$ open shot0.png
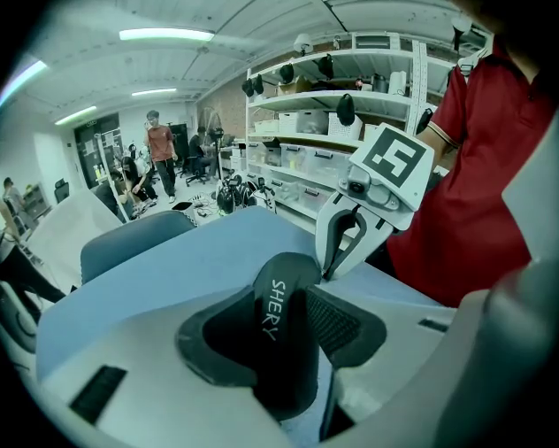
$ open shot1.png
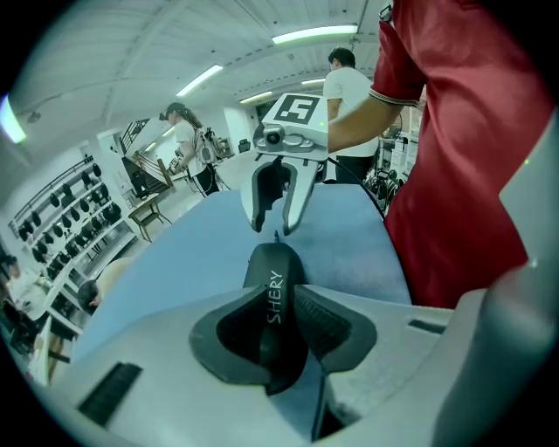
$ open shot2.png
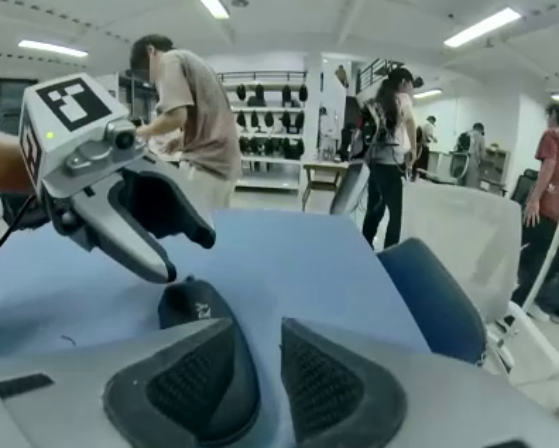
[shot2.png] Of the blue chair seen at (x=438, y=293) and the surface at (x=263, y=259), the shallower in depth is the blue chair seen at (x=438, y=293).
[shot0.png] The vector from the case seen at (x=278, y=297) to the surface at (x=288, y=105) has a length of 211 centimetres.
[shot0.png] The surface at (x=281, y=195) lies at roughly 180 centimetres from the camera.
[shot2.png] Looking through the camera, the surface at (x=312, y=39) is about 303 centimetres away.
